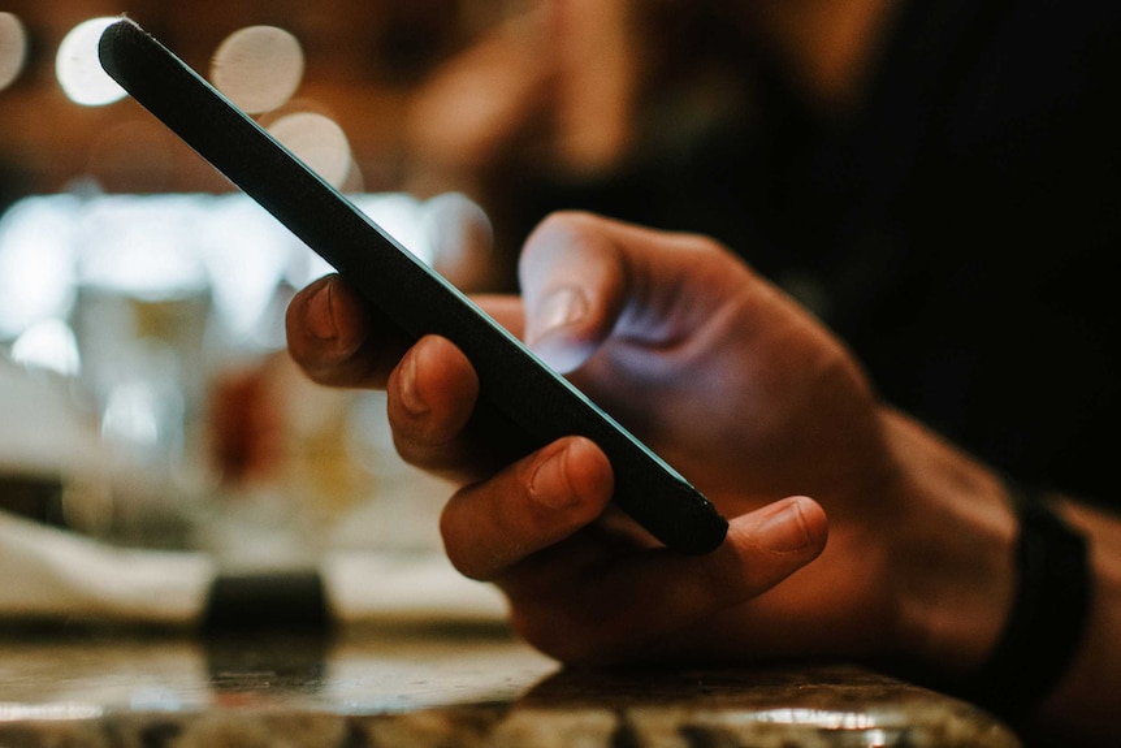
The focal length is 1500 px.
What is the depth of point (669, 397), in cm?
39.7
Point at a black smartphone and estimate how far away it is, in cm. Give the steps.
Pixel: (406, 289)
Endpoints: (104, 34), (718, 544)
Size in pixels = √((718 - 104)² + (544 - 34)²) = 798 px
Real size ≈ 14.3 cm
Depth = focal length × real size / size in pixels = 1500 × 14.3 / 798 = 26.9 cm
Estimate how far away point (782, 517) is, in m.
0.29
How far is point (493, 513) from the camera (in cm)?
29.0
